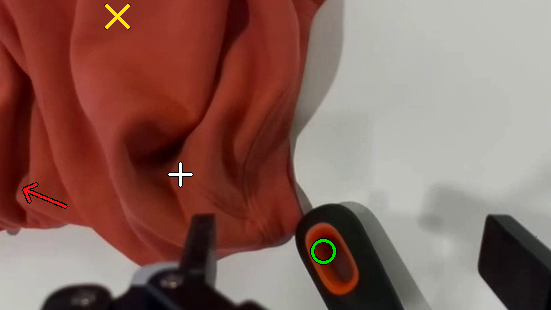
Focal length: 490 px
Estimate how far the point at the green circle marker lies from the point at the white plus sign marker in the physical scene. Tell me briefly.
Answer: Roughly 3.5 in in a straight line.
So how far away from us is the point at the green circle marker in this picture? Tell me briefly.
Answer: Approximately 10.4 in.
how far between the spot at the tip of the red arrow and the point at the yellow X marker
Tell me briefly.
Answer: Approximately 5.6 in.
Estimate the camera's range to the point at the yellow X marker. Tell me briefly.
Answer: Approximately 11.1 in.
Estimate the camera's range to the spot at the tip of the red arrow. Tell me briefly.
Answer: Close to 13.0 in.
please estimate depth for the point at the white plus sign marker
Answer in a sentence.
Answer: It's 10.7 in away.
